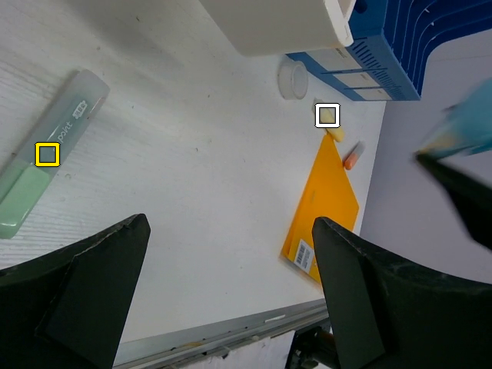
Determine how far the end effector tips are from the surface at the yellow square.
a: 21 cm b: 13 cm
b
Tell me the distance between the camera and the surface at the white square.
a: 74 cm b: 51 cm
b
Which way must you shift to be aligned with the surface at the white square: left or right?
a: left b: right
b
